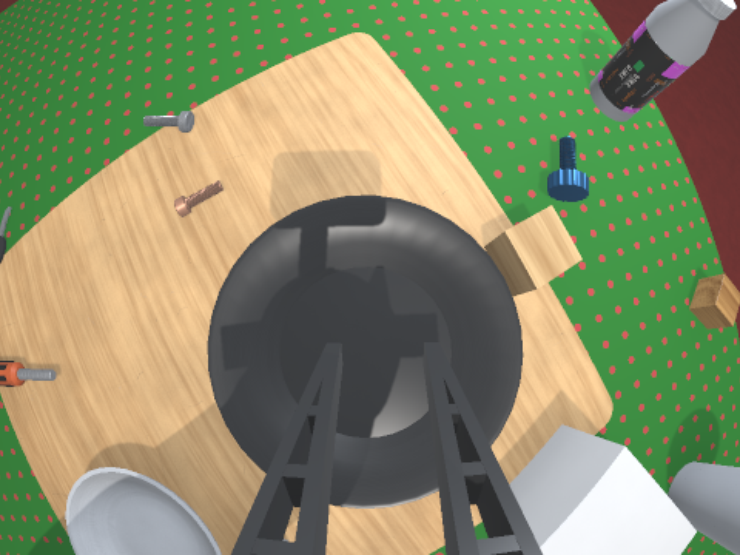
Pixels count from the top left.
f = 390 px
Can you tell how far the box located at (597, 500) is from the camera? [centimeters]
14.5 cm
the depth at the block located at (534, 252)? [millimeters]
198 mm
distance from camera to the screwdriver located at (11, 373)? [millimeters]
190 mm
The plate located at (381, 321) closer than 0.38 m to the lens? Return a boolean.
true
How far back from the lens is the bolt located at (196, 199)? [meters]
0.224 m
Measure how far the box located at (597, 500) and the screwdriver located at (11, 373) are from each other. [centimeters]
37.3 cm
